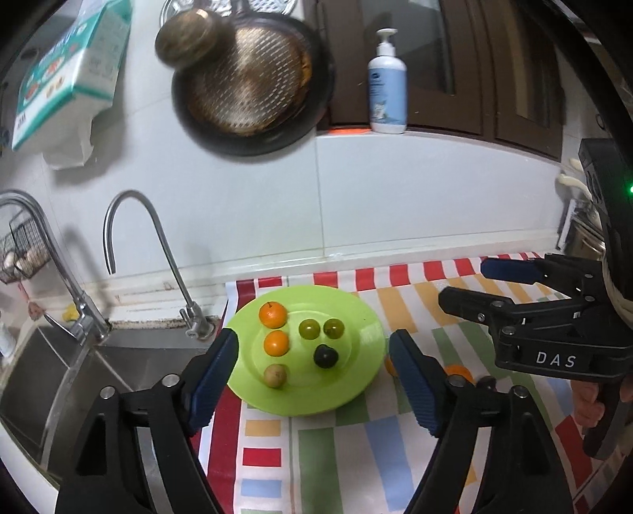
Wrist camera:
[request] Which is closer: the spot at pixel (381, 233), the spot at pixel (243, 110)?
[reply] the spot at pixel (243, 110)
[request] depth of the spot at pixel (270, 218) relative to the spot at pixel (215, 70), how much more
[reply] ~16.9 cm
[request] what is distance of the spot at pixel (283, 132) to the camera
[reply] ~27.8 cm
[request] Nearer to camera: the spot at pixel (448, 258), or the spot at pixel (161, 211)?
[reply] the spot at pixel (161, 211)
